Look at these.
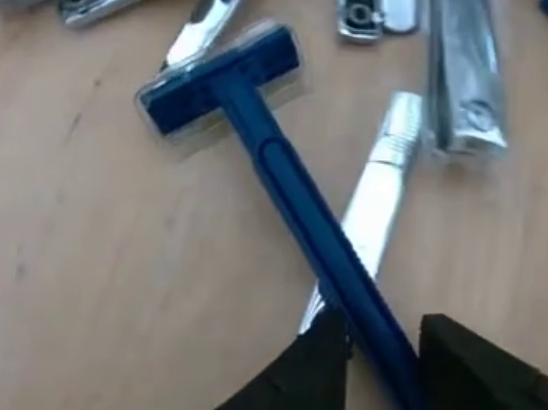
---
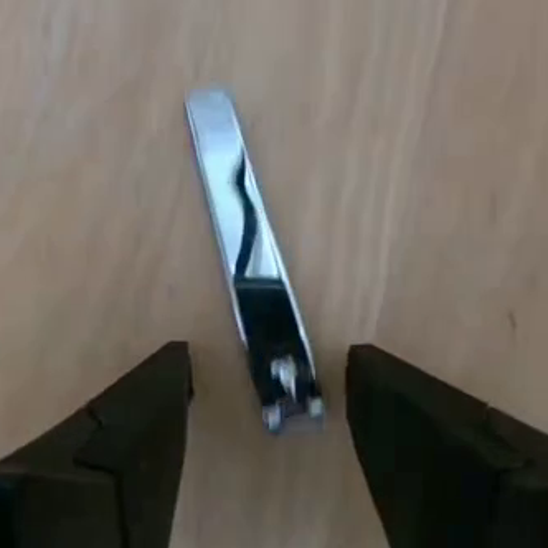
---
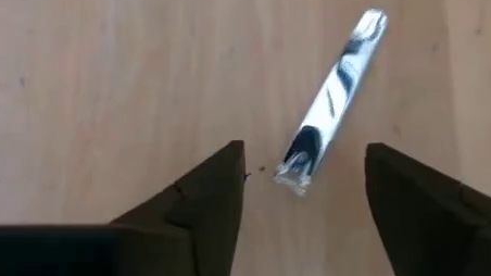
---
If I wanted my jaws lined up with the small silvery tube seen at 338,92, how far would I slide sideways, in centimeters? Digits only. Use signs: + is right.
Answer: 1.5
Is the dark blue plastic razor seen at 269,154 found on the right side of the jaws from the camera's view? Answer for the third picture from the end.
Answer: nope
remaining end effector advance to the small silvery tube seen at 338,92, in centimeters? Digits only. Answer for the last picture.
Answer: 2.8
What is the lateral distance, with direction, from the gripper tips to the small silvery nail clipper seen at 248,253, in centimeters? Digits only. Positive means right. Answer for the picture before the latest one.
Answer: -0.4
